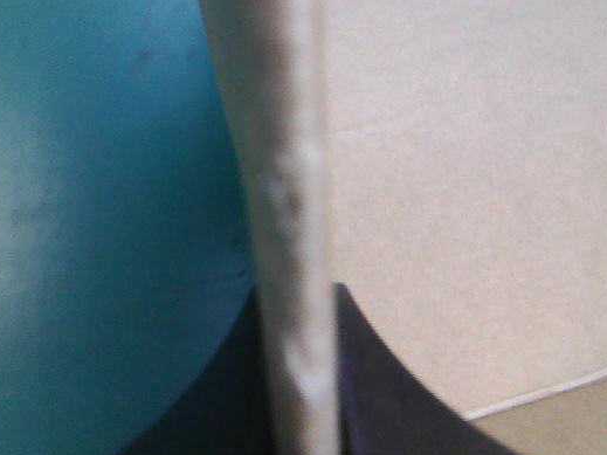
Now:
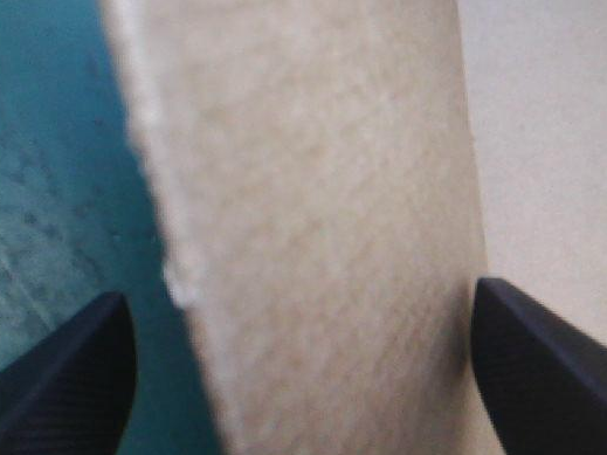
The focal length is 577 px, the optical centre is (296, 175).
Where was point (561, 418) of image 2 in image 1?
on the gripper
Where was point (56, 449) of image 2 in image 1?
on the gripper
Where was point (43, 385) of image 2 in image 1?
on the gripper
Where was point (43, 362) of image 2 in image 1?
on the gripper
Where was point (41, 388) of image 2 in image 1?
on the gripper
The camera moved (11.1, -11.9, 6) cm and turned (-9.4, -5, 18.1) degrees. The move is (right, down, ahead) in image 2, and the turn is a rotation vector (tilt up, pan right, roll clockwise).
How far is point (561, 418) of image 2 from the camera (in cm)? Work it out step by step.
In image 1: it moves with the camera, so can't triangulate
Estimated depth ≈ 8.4 cm
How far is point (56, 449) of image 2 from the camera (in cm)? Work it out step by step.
In image 1: it moves with the camera, so can't triangulate
Estimated depth ≈ 8.5 cm
